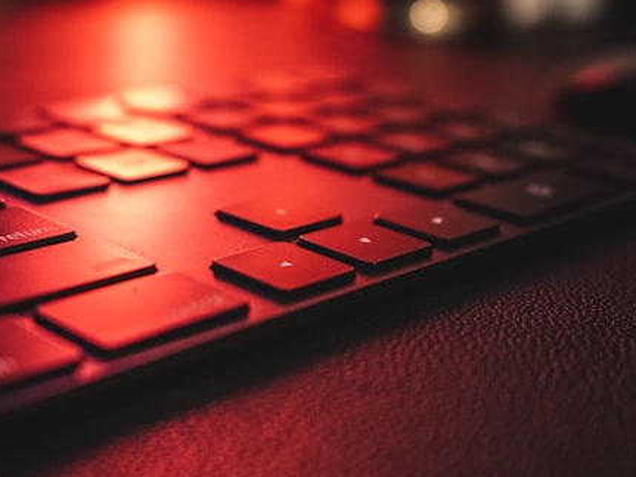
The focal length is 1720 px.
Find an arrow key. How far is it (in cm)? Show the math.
Position in the image: (284, 270)
Edge pixels: (211, 263), (353, 276)
Size in pixels = sqrt((353 - 211)^2 + (276 - 263)^2) = 143 px
Real size ≈ 2.1 cm
Distance from the camera = focal length * real size / size in pixels = 1720 * 2.1 / 143 = 25.3 cm
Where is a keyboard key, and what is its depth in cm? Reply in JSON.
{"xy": [5, 284], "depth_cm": 24.1}
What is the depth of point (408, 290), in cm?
26.4
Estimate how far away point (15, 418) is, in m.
0.21
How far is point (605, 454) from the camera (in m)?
0.22
